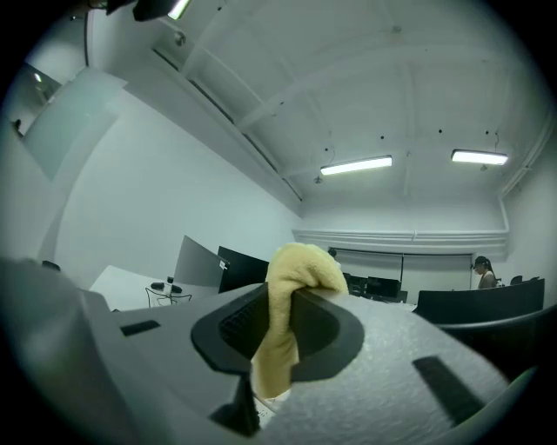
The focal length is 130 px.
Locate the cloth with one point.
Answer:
[294, 276]

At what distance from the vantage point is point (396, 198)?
242.8cm

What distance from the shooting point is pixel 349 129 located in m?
1.867

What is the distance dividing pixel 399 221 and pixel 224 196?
3581mm

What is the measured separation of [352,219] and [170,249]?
3.633m

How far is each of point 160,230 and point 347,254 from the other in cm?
379.3

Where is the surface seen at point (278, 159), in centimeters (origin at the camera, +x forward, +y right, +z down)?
(315.1, -1.6, -151.1)

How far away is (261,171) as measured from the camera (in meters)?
2.958

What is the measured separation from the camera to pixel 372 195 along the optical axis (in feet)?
9.319

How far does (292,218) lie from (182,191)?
2.698 m

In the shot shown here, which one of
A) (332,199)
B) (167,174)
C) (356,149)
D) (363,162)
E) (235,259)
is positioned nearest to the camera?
(235,259)

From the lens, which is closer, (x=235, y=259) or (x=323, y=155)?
(x=235, y=259)

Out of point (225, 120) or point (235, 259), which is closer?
point (235, 259)

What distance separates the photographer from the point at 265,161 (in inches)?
115.87

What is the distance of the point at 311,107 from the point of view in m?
1.738

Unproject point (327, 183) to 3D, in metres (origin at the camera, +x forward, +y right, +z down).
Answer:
(3.340, 1.317, -0.947)

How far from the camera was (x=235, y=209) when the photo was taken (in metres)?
2.224

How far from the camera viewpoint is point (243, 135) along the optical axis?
2501 mm
